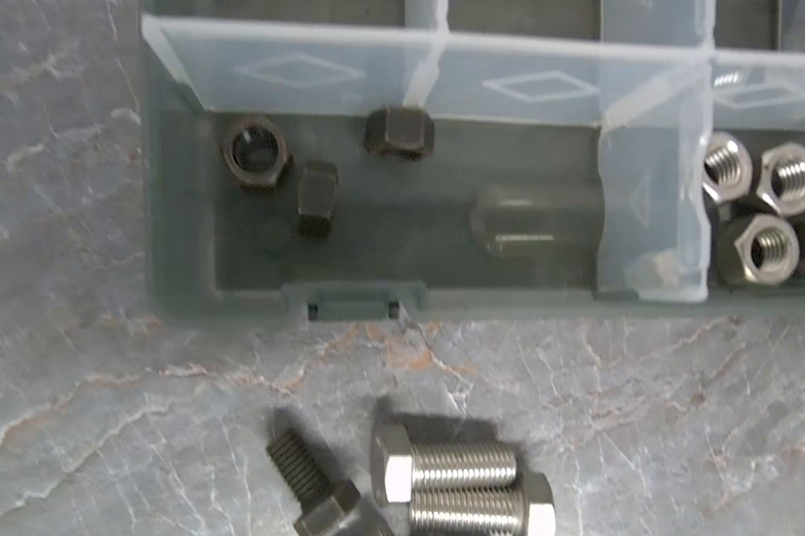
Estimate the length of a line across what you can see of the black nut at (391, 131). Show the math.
Actual size ≈ 2.2 cm
Endpoints: (365, 129), (434, 136)
Apparent size = √((434 - 365)² + (136 - 129)²) = 69 px
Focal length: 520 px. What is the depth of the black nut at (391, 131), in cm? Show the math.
Distance from the camera = focal length × actual size / apparent size = 520 × 2.2 / 69 = 16.6 cm
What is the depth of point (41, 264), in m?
0.170
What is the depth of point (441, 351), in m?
0.187
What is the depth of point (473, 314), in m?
0.154
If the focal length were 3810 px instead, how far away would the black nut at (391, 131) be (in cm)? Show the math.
Distance from the camera = focal length × actual size / apparent size = 3810 × 2.2 / 69 = 121.5 cm
